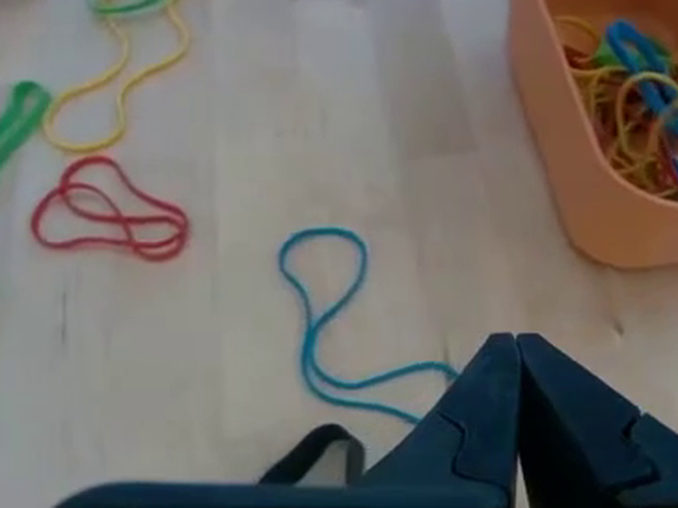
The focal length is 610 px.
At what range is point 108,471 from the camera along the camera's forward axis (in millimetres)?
255

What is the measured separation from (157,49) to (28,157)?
0.093 metres

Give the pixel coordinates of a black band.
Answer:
(311,454)

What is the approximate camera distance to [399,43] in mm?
368

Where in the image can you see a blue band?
(311, 335)

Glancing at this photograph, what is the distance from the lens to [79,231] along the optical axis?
30.9 cm

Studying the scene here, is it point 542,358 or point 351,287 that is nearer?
point 542,358

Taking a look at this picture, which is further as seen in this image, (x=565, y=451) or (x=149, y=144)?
(x=149, y=144)

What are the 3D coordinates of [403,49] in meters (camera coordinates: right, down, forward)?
(0.040, -0.124, 0.365)

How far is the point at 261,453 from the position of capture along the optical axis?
0.255 metres

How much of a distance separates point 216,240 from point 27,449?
11.5cm

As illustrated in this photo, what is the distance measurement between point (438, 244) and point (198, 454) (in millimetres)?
143

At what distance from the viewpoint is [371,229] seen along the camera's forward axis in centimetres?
30.5

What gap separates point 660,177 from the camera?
0.295 m

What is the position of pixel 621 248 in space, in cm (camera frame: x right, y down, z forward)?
(13.1, -0.3, 26.4)

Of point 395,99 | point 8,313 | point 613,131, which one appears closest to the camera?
point 8,313

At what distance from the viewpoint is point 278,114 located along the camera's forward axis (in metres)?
0.342

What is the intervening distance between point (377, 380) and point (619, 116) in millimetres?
190

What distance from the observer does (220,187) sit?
32.0 centimetres
